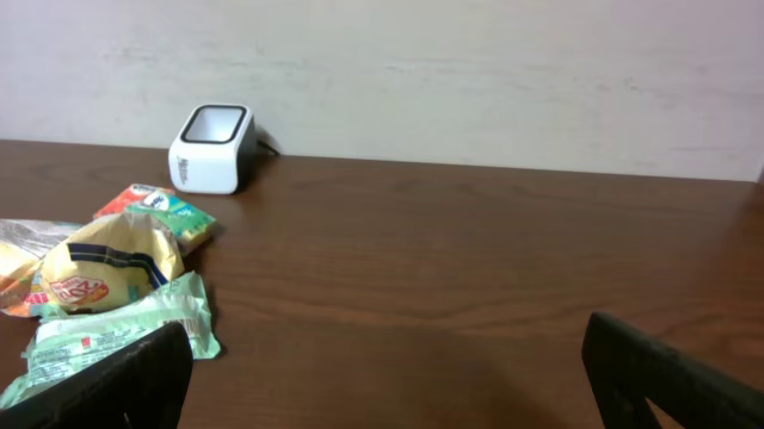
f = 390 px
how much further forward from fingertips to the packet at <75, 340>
12.5cm

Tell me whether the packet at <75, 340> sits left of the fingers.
yes

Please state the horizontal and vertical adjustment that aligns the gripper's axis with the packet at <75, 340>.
20.3cm to the left, then 11.3cm down

